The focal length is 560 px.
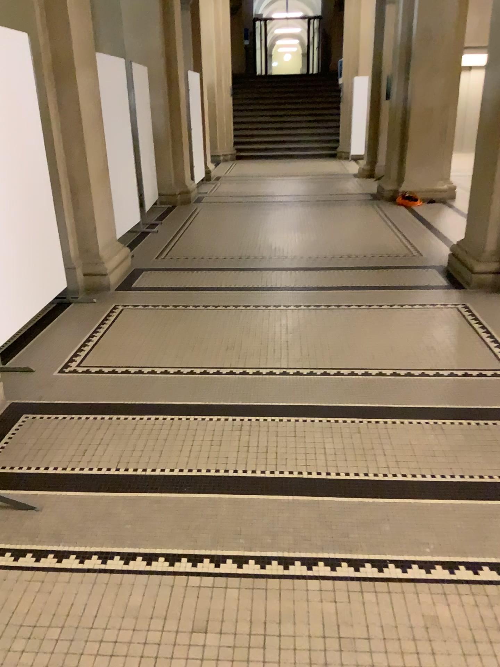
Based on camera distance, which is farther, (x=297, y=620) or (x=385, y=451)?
(x=385, y=451)

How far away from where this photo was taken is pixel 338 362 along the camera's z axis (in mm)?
3436

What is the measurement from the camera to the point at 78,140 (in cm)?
448

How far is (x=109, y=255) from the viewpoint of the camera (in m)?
4.91

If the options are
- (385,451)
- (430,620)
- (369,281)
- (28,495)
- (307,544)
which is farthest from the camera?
(369,281)

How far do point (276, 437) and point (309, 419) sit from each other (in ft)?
0.78

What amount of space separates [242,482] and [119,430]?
0.75 m

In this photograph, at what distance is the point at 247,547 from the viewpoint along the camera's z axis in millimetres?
2008

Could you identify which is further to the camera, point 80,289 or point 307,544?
point 80,289

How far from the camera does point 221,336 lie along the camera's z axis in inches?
153

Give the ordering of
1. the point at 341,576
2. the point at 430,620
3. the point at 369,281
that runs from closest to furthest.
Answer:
the point at 430,620, the point at 341,576, the point at 369,281

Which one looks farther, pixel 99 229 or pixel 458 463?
pixel 99 229

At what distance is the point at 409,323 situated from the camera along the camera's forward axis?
4.00 m

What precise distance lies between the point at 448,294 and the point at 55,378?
309 cm

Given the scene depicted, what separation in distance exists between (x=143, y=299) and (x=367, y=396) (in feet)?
7.57

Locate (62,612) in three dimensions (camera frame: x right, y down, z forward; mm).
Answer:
(-594, 911, 1769)

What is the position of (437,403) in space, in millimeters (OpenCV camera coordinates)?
(991, 408, 2918)

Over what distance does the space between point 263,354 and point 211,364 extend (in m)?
0.36

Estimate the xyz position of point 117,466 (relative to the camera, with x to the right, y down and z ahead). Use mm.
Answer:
(-589, 627, 2482)

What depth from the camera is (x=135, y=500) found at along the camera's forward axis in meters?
2.26

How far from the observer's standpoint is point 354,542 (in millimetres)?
2018

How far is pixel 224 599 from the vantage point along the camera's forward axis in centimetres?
180

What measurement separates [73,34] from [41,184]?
138 centimetres
